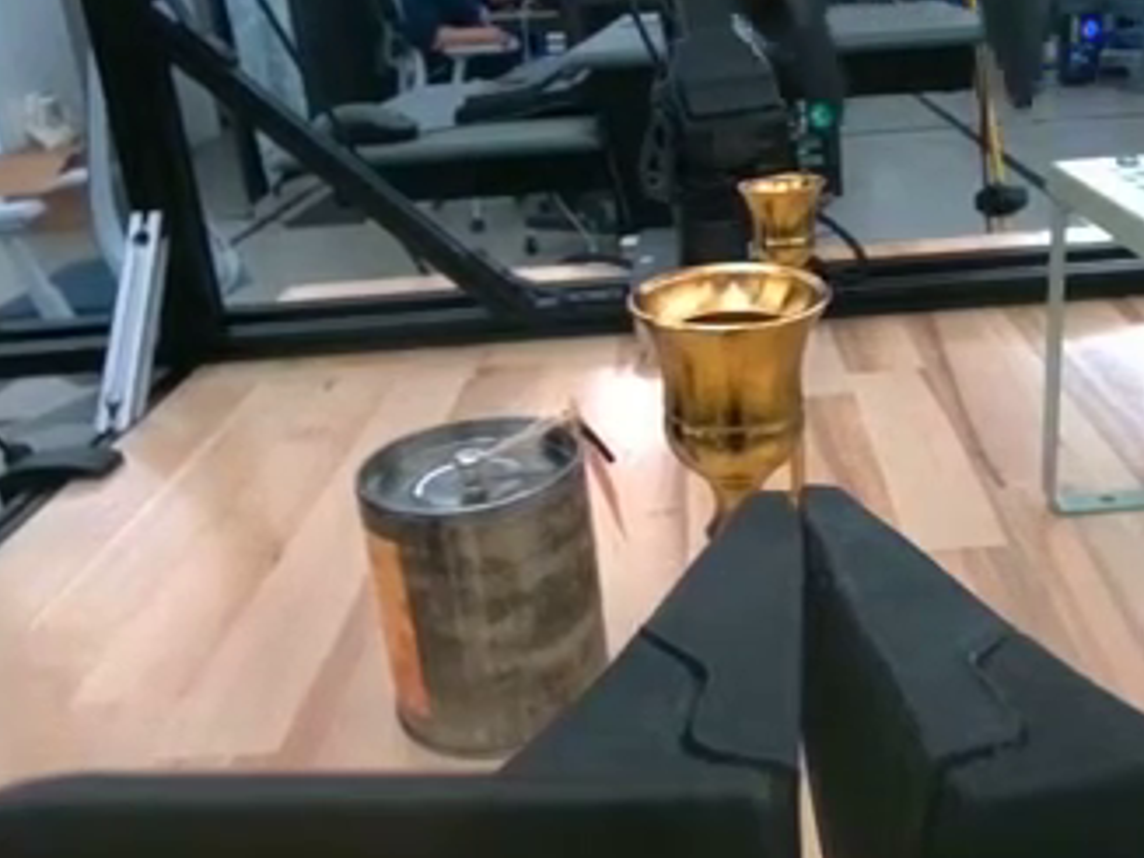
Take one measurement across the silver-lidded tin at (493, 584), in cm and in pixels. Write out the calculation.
Actual size ≈ 7.0 cm
Edges: (380, 605), (597, 566)
Size in pixels = sqrt((597 - 380)^2 + (605 - 566)^2) = 220 px
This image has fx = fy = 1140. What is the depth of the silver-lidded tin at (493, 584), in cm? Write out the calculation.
Distance from the camera = focal length * actual size / size in pixels = 1140 * 7.0 / 220 = 36.3 cm
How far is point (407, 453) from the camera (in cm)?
37.4
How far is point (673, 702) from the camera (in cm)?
6.5
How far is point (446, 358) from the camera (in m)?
0.742
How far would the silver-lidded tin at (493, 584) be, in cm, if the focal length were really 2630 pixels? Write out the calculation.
Distance from the camera = focal length * actual size / size in pixels = 2630 * 7.0 / 220 = 83.7 cm
